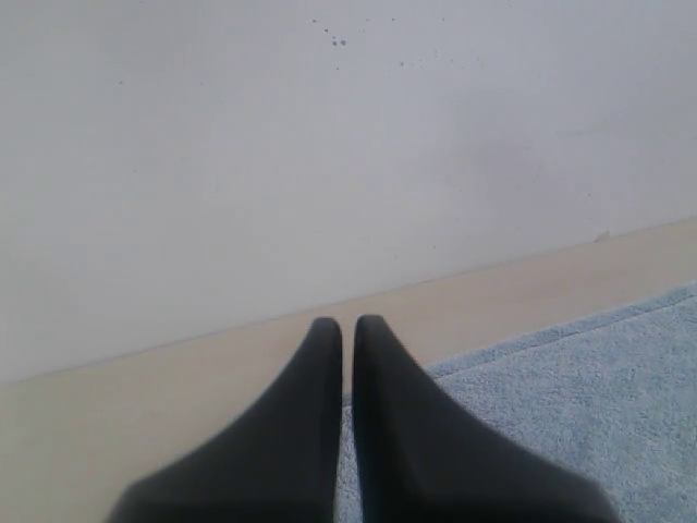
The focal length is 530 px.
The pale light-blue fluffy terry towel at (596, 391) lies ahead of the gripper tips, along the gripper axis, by 27.1 centimeters.
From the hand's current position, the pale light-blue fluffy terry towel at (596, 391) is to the right.
